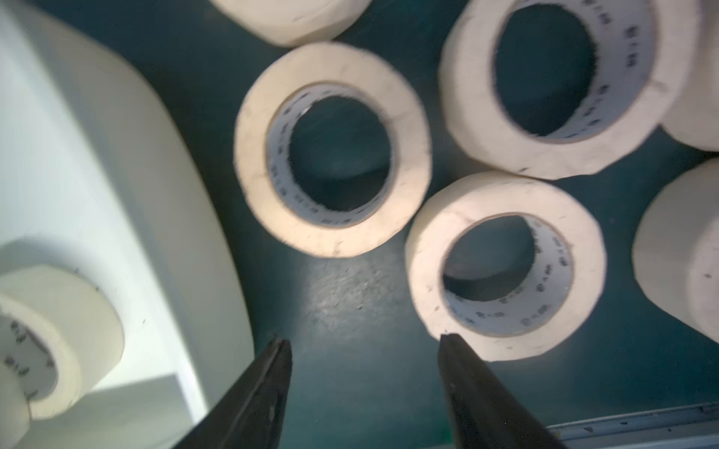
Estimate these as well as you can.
What depth does the camera see the spot at pixel (66, 302) at? Answer in cm. Tell me briefly. Somewhere near 19.9 centimetres.
Please identify which of the spot at pixel (424, 225) and the spot at pixel (220, 183) is nearest the camera. Tell me briefly. The spot at pixel (424, 225) sits closer.
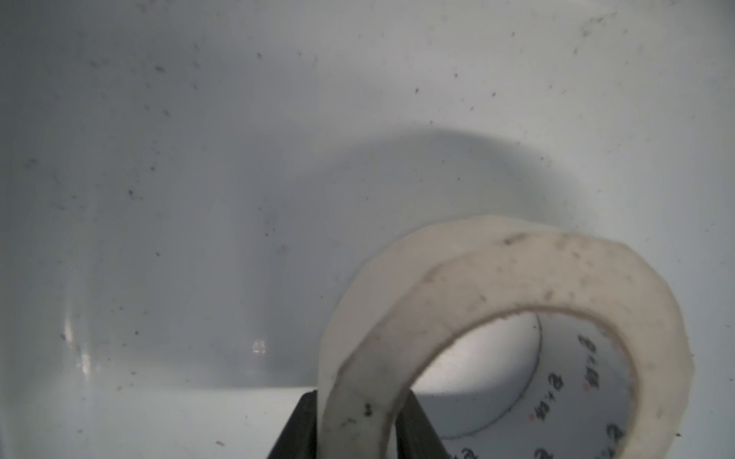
What depth does the camera see the spot at pixel (580, 400) at? Answer in cm. Tell me briefly. Somewhere near 8.7 centimetres.
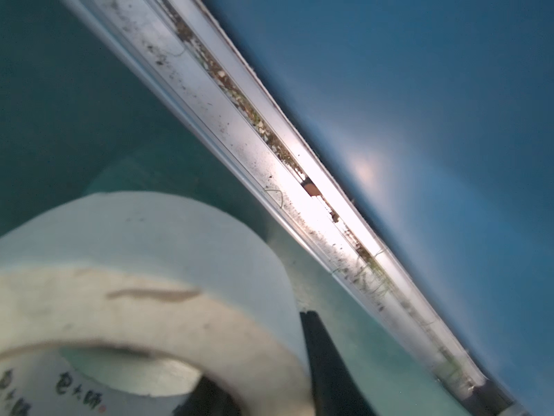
What depth does the camera see the spot at pixel (162, 31) at? Answer in cm. Tell me briefly. Somewhere near 8.7 centimetres.
